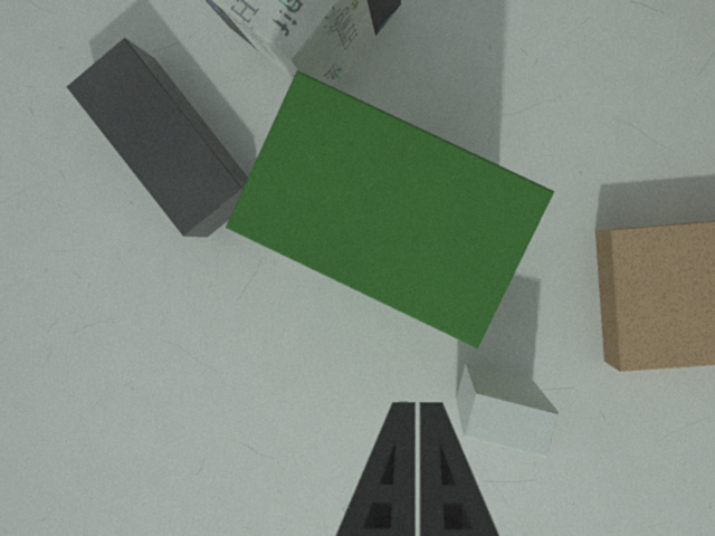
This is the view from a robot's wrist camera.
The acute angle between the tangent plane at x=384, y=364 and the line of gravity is 90°.
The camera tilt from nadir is 7°.
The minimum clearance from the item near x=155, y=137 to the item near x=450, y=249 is 3.9 cm.
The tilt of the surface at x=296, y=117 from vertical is 90°.
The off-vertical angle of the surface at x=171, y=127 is 90°.
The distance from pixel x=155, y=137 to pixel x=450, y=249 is 19.7 cm.
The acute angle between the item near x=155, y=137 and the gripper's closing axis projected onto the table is 52°.
